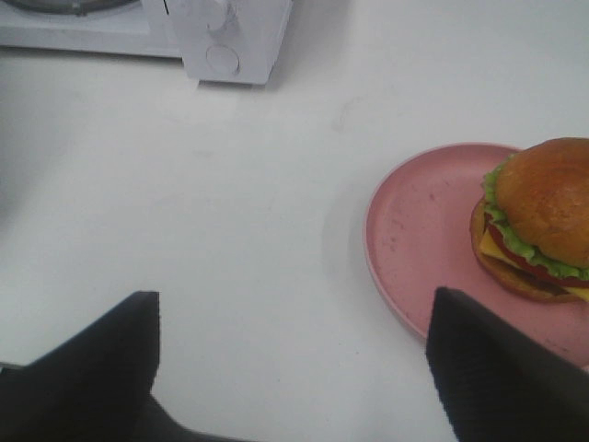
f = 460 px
forward fingertip travel left to the pink plate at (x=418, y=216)	27.3 centimeters
the microwave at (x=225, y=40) alignment move from the gripper's centerline	6.2 centimeters left, 5.9 centimeters up
the burger depth	30.2 centimeters
jaw tips to the microwave forward along the approach axis	39.8 centimeters
the burger left or right of hand	right
left or right from the fingertips to the pink plate	right
